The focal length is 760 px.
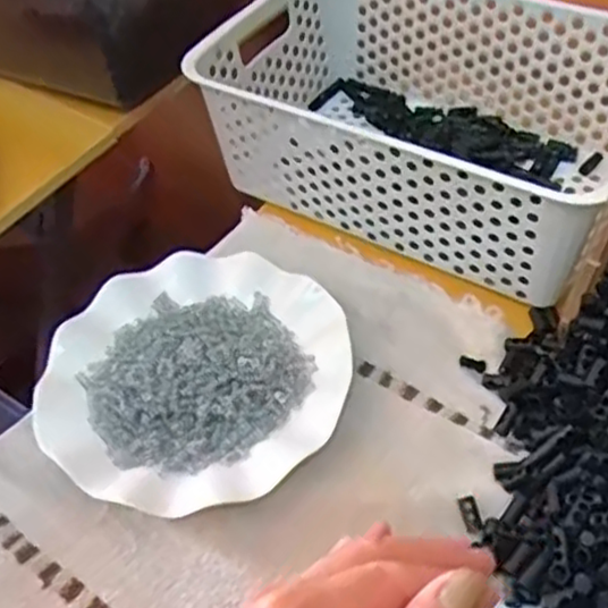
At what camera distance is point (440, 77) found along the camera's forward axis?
25.15 inches

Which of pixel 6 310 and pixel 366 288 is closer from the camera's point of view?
pixel 366 288

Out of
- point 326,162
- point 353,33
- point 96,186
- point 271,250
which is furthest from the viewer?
point 96,186

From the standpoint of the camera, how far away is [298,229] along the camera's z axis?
569mm

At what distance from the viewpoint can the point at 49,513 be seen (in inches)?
17.23

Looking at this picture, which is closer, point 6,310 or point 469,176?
point 469,176

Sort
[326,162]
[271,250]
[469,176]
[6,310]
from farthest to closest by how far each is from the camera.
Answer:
1. [6,310]
2. [271,250]
3. [326,162]
4. [469,176]

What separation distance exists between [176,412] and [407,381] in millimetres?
143

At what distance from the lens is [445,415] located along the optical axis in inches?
17.91

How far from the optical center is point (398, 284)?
531mm

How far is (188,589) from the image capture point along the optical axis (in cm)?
40.1

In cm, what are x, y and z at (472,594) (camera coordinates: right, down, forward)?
(5.9, 10.1, 26.9)

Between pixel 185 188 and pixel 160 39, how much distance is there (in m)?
0.667

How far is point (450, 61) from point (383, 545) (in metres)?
0.446

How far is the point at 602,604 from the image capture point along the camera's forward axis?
355 millimetres

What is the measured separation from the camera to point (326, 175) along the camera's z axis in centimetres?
52.2

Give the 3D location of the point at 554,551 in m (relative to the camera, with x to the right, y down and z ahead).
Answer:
(0.123, 0.121, 0.377)

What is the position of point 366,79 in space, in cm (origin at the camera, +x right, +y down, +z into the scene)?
(5.7, -20.3, 68.0)

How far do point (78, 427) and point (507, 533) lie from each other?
24.4 centimetres

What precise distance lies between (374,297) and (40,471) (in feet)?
0.787

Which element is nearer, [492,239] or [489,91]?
[492,239]

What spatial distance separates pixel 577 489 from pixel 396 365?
134 millimetres

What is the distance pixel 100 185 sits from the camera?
1.018 m
